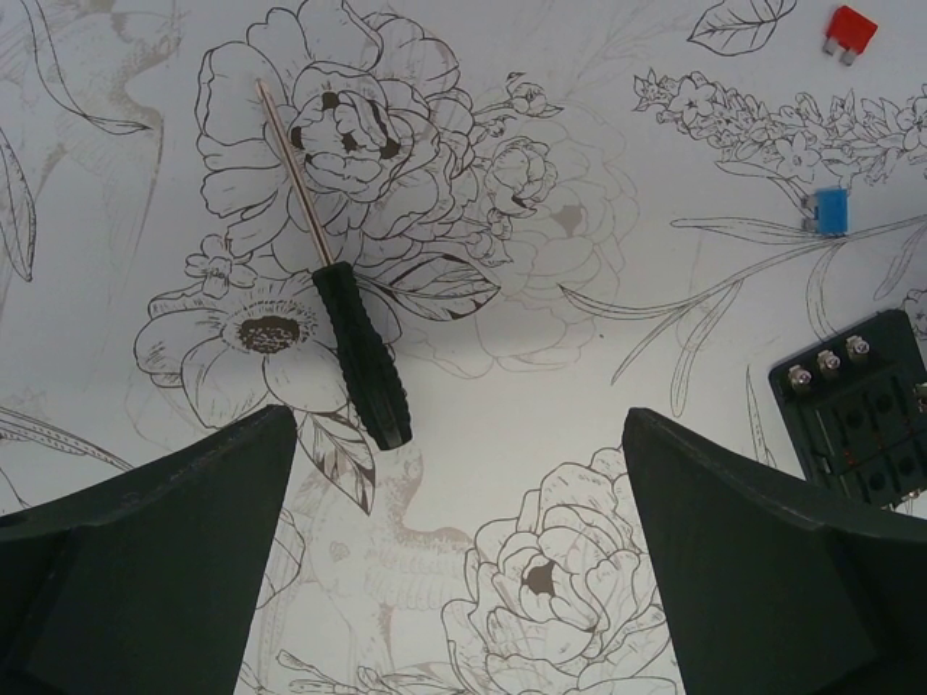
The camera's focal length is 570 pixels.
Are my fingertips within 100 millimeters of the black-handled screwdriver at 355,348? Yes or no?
yes
